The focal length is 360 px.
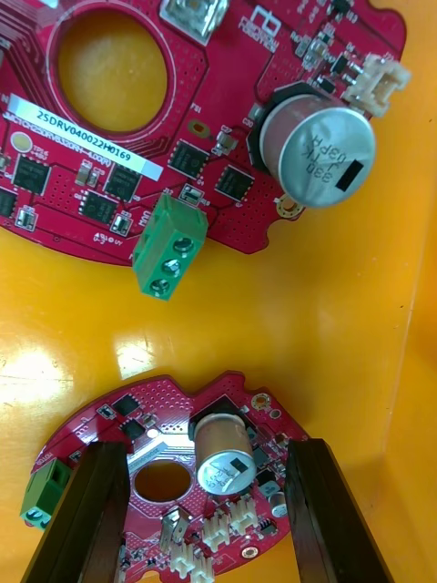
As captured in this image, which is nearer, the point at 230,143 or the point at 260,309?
the point at 230,143

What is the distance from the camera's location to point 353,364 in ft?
0.380

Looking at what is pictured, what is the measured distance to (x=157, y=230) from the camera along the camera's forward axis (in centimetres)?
6.8

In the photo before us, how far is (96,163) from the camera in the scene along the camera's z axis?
0.223ft

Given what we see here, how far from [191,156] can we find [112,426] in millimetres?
79

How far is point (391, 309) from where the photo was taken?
0.352 feet

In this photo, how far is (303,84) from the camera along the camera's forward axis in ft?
0.208

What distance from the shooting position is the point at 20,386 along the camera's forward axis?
94mm

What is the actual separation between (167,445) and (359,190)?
9.1cm

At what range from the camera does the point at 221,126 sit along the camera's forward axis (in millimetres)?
67

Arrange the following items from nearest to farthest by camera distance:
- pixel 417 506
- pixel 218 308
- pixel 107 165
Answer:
pixel 107 165 → pixel 218 308 → pixel 417 506

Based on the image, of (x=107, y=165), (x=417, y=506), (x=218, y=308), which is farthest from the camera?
(x=417, y=506)

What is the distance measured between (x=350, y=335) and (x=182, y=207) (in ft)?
0.226

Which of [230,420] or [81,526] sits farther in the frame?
[230,420]

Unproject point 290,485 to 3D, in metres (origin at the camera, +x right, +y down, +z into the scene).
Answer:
(0.022, 0.054, 0.094)

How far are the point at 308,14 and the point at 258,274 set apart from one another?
0.054 m

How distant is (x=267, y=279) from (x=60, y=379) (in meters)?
0.061

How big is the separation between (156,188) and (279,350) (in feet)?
0.198

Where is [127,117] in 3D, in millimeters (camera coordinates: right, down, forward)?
(-15, -31, 67)

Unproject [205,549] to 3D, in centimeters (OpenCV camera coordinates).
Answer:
(-0.2, 9.6, 12.7)

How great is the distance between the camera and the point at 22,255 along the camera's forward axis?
3.07 inches

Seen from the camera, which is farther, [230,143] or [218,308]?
[218,308]

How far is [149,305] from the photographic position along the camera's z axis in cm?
9.0
